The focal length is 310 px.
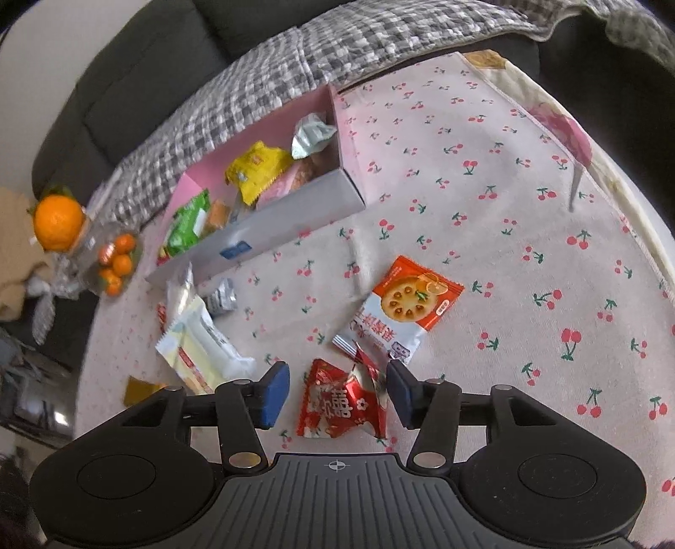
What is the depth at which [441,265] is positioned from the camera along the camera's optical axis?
7.57 inches

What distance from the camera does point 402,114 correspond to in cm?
29.0

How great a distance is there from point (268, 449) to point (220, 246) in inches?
7.02

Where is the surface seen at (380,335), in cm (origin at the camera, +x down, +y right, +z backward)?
(2.6, 2.4, -18.1)

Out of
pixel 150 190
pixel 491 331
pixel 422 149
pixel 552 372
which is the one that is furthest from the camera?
pixel 150 190

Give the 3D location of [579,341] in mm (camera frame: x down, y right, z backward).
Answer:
(26, 128, -129)

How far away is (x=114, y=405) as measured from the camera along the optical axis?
12.55 inches

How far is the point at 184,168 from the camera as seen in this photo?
427 millimetres

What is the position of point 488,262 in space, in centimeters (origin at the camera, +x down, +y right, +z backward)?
(-1.8, 9.2, -17.8)

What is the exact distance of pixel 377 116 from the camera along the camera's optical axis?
30.9 cm

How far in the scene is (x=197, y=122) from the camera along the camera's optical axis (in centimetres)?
42.7

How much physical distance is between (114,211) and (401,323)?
59.0 cm

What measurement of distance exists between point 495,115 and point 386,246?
0.556ft

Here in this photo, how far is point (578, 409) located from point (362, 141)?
0.978 ft

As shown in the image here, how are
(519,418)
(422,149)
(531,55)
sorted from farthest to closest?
(531,55) → (422,149) → (519,418)

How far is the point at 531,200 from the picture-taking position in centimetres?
17.9

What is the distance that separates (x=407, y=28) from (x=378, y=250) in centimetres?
34.0

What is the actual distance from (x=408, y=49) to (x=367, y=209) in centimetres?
26.0

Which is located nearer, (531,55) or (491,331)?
(491,331)

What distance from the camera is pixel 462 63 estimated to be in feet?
0.933

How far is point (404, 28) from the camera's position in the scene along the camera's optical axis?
0.307 m

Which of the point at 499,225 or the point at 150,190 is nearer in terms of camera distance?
the point at 499,225

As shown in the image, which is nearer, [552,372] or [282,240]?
[552,372]
